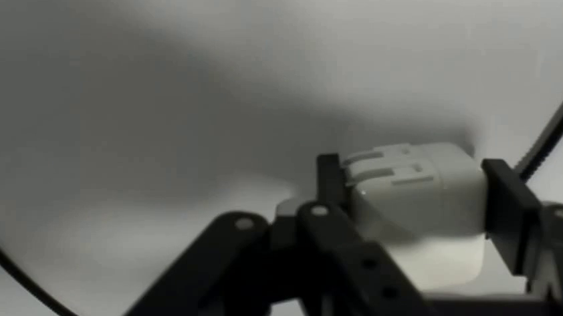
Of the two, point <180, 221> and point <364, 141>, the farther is point <180, 221>.
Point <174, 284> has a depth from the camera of 9.9 cm.
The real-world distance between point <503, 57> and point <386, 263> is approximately 9.8 cm.
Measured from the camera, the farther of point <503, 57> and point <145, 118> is point <145, 118>.
